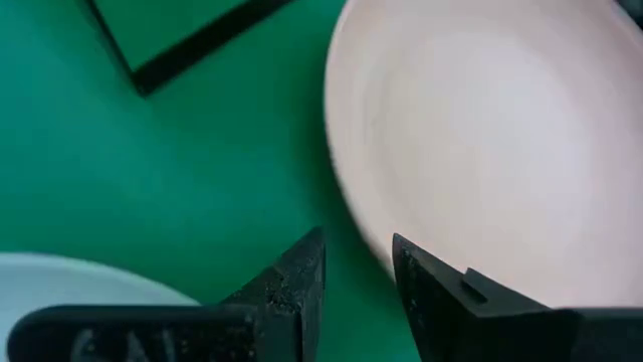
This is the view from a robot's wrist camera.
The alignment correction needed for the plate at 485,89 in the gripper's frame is 7.6 centimetres right and 4.1 centimetres up.
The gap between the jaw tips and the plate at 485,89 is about 12.0 centimetres.
